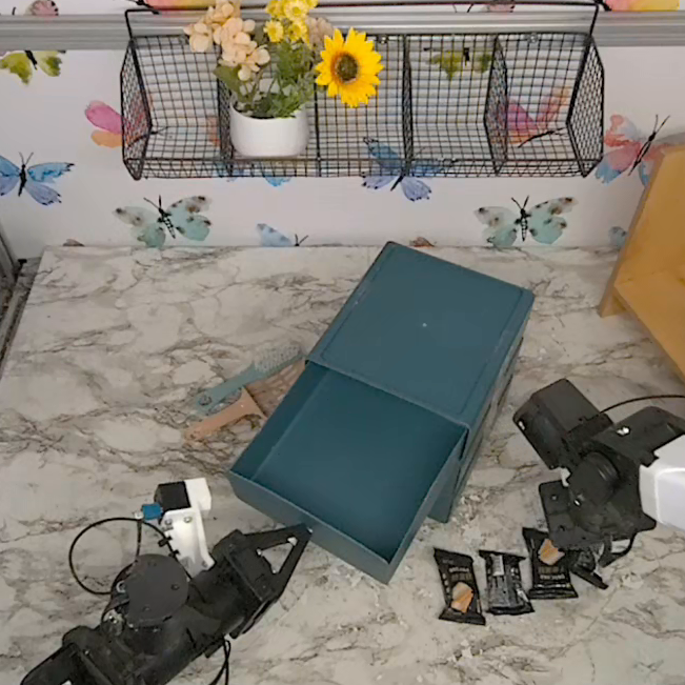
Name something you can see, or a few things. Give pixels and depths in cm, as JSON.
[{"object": "white flower pot with sunflower", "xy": [284, 53], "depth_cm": 87.5}]
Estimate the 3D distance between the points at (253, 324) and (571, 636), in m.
0.59
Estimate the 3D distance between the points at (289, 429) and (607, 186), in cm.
62.9
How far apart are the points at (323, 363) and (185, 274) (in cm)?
45.9
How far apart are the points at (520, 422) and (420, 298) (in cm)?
20.7
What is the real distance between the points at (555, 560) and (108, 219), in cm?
80.3
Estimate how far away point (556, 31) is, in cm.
94.1
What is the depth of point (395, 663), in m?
0.86
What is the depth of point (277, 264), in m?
1.23
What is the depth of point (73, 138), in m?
1.10
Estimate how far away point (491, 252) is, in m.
1.24
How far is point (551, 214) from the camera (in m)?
1.21
